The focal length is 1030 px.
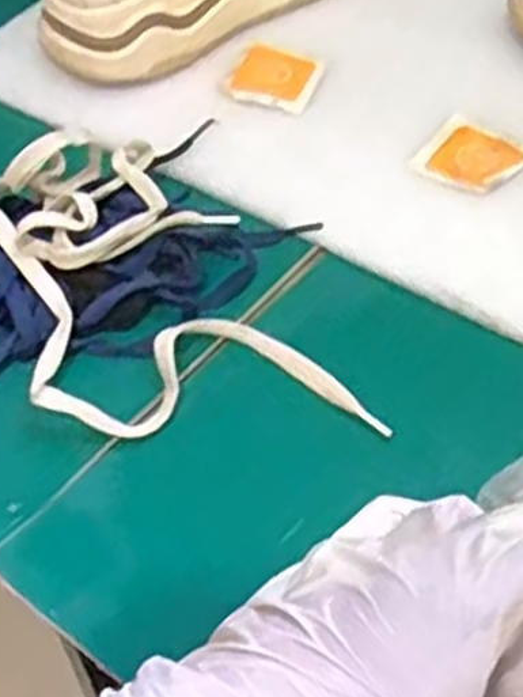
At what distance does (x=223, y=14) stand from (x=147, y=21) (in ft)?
0.159

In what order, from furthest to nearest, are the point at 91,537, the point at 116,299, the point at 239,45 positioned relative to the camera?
1. the point at 239,45
2. the point at 116,299
3. the point at 91,537

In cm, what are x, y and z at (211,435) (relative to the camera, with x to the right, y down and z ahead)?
(-2.1, 3.6, 42.6)

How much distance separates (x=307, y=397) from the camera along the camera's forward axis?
43.7 centimetres

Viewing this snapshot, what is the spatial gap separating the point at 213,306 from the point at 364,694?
0.204m

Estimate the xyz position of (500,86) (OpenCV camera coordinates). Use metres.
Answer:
(0.125, -0.137, 0.545)

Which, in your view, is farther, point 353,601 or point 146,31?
point 146,31

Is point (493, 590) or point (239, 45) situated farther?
point (239, 45)

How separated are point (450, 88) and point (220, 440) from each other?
242 millimetres

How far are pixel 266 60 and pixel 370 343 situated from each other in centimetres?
19.2

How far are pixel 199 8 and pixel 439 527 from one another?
337 mm

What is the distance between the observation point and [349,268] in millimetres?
475

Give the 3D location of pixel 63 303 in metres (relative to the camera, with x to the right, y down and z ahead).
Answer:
(-0.085, -0.019, 0.439)

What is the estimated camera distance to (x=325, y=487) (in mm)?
431

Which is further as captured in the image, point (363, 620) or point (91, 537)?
point (91, 537)

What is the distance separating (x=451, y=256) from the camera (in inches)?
18.69

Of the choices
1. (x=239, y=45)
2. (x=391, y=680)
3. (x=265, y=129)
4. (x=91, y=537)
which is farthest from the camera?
(x=239, y=45)

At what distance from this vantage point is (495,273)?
18.48 inches

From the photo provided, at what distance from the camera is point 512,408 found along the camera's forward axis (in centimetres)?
43.7

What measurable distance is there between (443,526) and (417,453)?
8.8 centimetres

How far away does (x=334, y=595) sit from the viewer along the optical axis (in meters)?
0.330

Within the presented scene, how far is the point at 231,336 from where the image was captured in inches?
17.55

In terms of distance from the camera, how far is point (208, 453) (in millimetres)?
425
